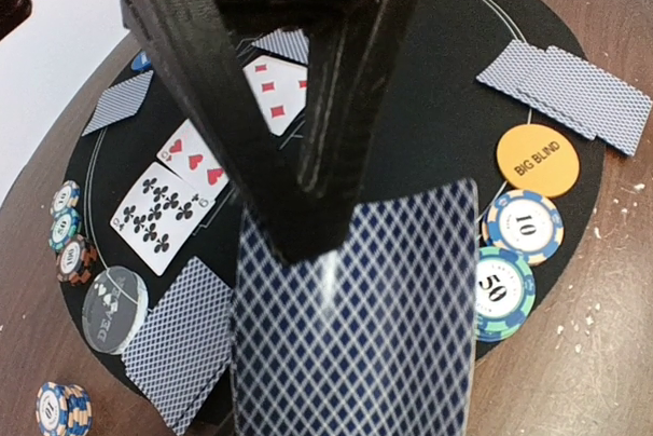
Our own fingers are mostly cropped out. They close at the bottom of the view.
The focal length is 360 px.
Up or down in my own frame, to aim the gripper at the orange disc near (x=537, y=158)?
It's up in the gripper's frame.
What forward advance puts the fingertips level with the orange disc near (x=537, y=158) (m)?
The orange disc near (x=537, y=158) is 0.116 metres ahead.
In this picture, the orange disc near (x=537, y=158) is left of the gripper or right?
Right!
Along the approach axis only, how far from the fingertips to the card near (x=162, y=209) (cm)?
About 15.9 centimetres along the axis.
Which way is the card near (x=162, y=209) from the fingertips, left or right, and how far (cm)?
Just about 12.4 centimetres left.
